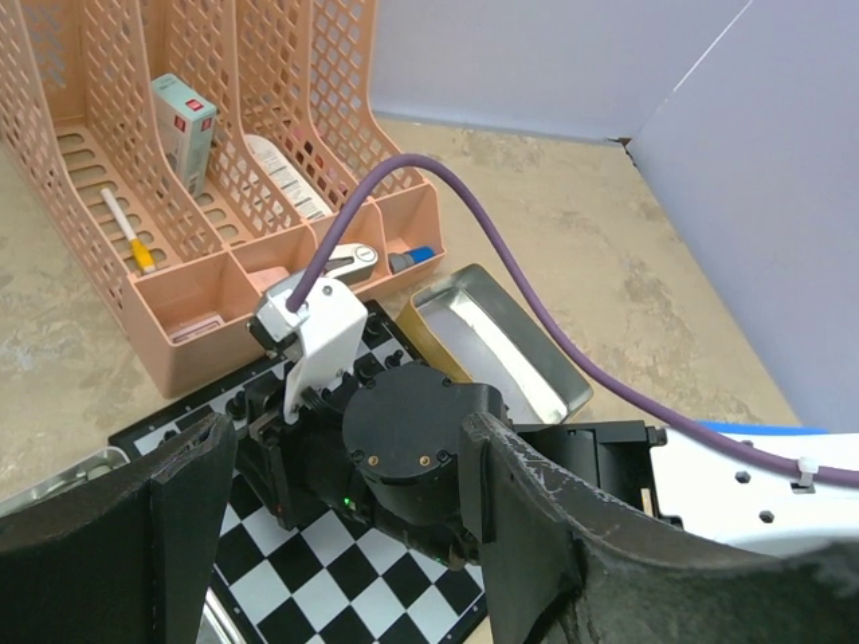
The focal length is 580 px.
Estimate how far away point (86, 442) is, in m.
0.436
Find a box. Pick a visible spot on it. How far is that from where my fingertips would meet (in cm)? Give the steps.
Where the fingertips would meet: pixel (354, 425), depth ≈ 14.8 cm
Box: pixel (184, 110), depth ≈ 49.8 cm
Forward = object depth - fingertip depth = 49.8 - 14.8 = 35.0 cm
Right of the fingertips ≈ -16.6 cm
Down from the fingertips ≈ -21.3 cm
Straight-line distance = √(forward² + right² + down²) = √(35.0² + (-16.6)² + (-21.3)²) = 44.2 cm
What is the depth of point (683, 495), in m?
0.257
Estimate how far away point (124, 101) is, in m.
0.497
